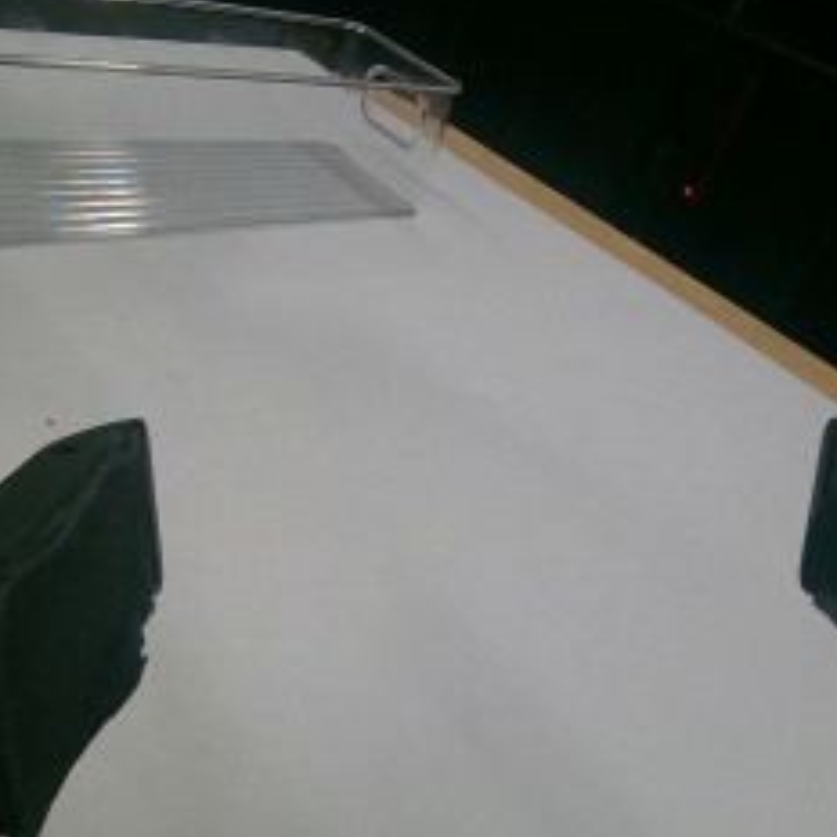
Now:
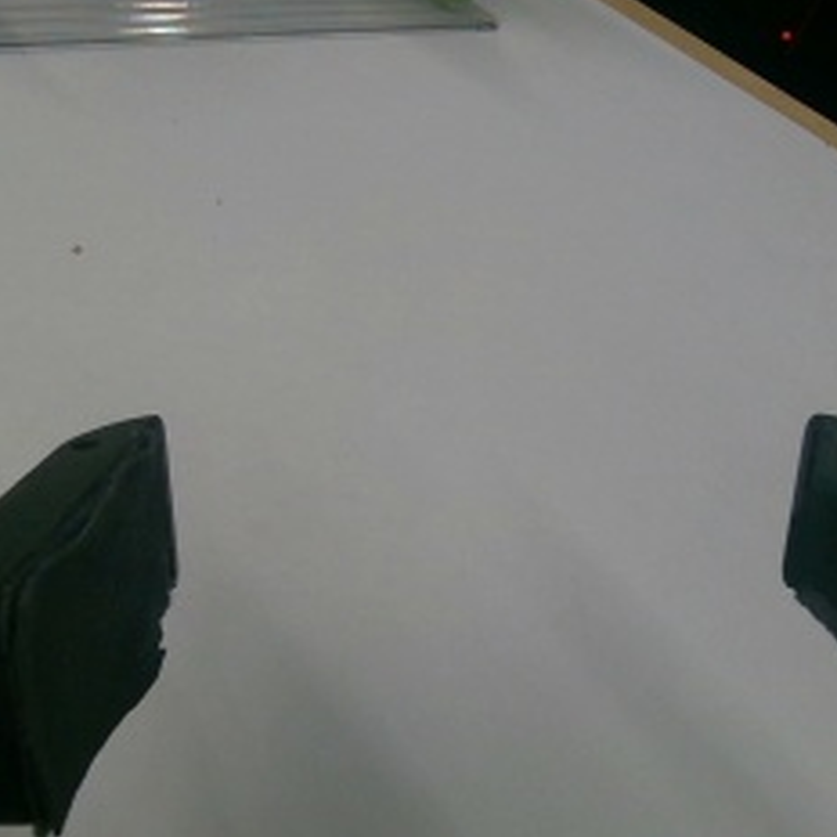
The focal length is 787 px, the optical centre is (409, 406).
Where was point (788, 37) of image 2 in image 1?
[688, 193]
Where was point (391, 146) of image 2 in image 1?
[320, 323]
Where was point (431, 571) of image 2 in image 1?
[347, 693]
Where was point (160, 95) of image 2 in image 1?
[122, 284]
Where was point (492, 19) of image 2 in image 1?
[410, 207]
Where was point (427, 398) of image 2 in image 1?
[347, 544]
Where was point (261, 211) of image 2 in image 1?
[208, 384]
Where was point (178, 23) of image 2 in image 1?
[139, 219]
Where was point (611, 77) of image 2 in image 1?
[511, 256]
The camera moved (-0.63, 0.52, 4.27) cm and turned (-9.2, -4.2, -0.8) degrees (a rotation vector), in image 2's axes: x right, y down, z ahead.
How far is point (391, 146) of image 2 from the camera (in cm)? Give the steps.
Match in image 1: (320, 323)
Lens distortion: small
With the camera's turn undone = (320, 323) rotated by (9.2, 4.2, 0.8) degrees = (378, 192)
Parallax in y = 192 - 146 = 46 px
Pixels from centre = 192 - 406 = -214 px
Depth = (focal length * move down - pixels from centre * move ahead) / parallax = (787 * 0.52 - (-214) * 4.27) / 46 = (409.24 - (-913.78)) / 46 = 1323.02 / 46 = 28.8 cm
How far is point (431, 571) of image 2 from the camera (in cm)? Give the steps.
Match in image 1: (347, 693)
Lens distortion: small
With the camera's turn undone = (347, 693) rotated by (9.2, 4.2, 0.8) degrees = (403, 555)
Parallax in x = 403 - 431 = -28 px
Pixels from centre = 403 - 409 = -6 px
Depth = (focal length * move right - pixels from centre * move ahead) / parallax = (787 * (-0.63) - (-6) * 4.27) / (-28) = (-495.81 - (-25.62)) / (-28) = -470.19 / (-28) = 16.8 cm
